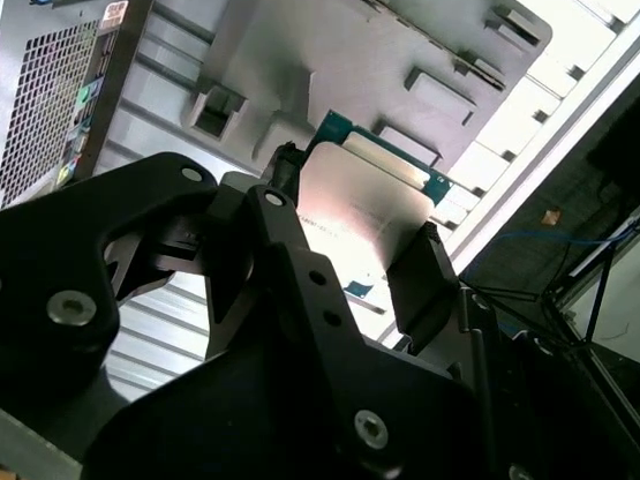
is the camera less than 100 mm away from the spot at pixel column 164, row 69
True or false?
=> false
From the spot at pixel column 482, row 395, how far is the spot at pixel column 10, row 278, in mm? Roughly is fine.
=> A straight line from the spot at pixel column 482, row 395 to the spot at pixel column 10, row 278 would be 81 mm long.
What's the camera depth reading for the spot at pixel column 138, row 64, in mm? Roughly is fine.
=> The estimated depth of the spot at pixel column 138, row 64 from the camera is 339 mm.
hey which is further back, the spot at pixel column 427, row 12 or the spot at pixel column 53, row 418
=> Ranking the spot at pixel column 427, row 12 and the spot at pixel column 53, row 418 by depth, the farther comes out as the spot at pixel column 427, row 12.
